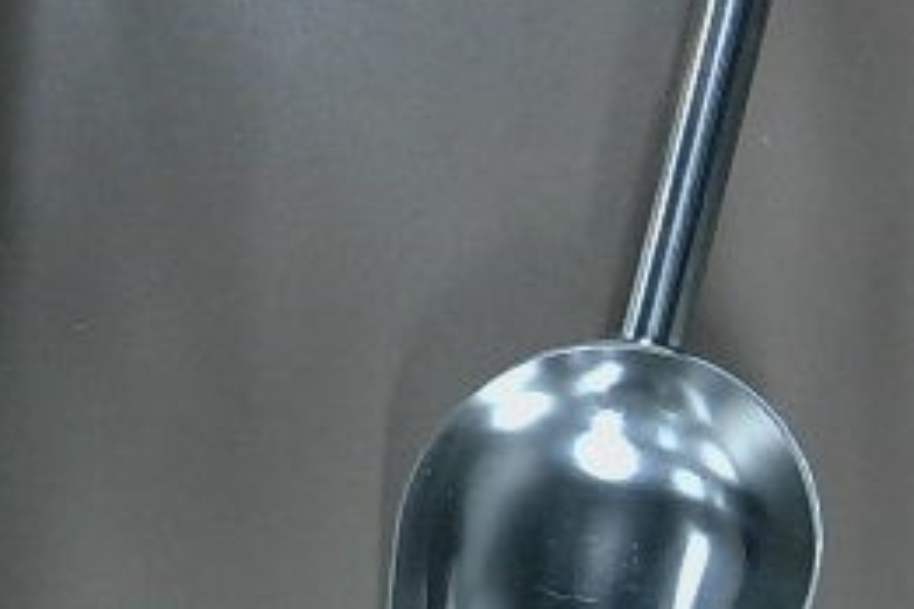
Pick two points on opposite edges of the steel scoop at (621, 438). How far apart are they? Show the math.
True size ~ 8.2 cm
Endpoints: (492, 382), (820, 524)
Apparent size = sqrt((820 - 492)**2 + (524 - 382)**2) = 357 px
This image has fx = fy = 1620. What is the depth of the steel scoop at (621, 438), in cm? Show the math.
Depth = focal length * true size / apparent size = 1620 * 8.2 / 357 = 37.2 cm
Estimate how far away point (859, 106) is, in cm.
42.0
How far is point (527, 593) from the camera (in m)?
0.38
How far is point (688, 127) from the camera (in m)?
0.37
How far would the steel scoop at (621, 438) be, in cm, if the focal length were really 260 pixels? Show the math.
Depth = focal length * true size / apparent size = 260 * 8.2 / 357 = 6.0 cm
